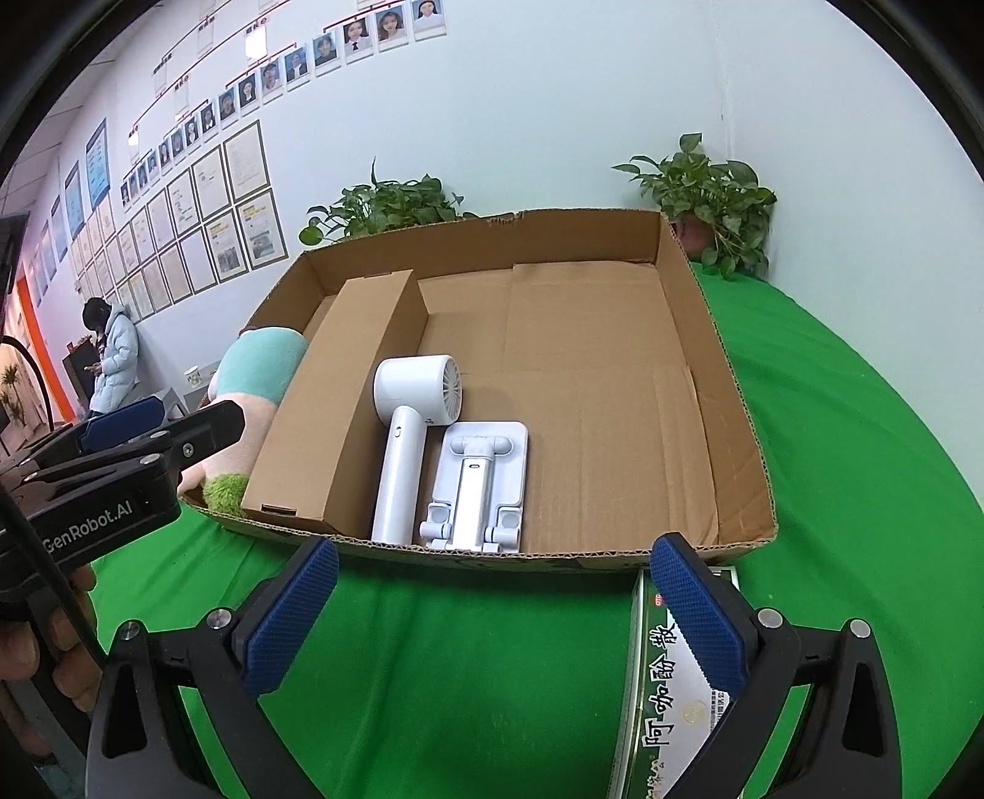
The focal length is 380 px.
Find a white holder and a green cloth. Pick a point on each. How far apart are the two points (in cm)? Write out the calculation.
White holder: pixel (480, 484), depth ≈ 24.6 cm
Green cloth: pixel (438, 683), depth ≈ 17.8 cm
Difference across the image ≈ 11.1 cm
Depth difference = 24.6 - 17.8 = 6.8 cm
Distance = √(difference across the image² + depth difference²) = √(11.1² + 6.8²) = 13.0 cm
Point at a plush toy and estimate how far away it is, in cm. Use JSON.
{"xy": [254, 375], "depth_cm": 26.1}
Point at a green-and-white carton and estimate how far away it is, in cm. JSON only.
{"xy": [671, 708], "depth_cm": 11.8}
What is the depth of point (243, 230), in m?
1.163
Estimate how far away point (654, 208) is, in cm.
93.5
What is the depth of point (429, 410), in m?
0.269
